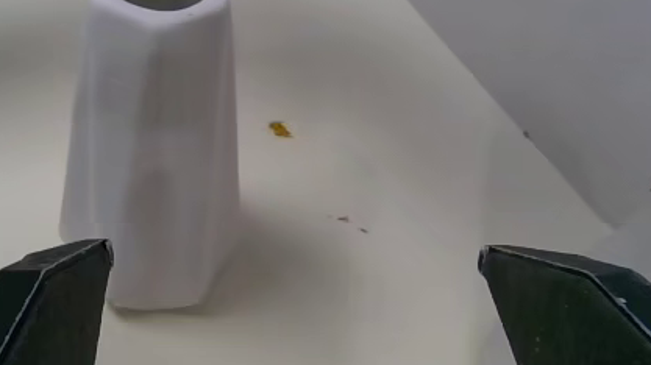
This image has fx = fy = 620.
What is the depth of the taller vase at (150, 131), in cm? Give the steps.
Real span ≈ 5.7 cm
Endpoints: (72, 131), (234, 131)
Span in pixels = 234 − 72 = 162 px
Distance = focal length × real span ÷ span in pixels = 620 × 5.7 ÷ 162 = 21.8 cm
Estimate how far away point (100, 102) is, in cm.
19.8
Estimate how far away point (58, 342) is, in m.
0.08
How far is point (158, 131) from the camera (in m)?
0.20
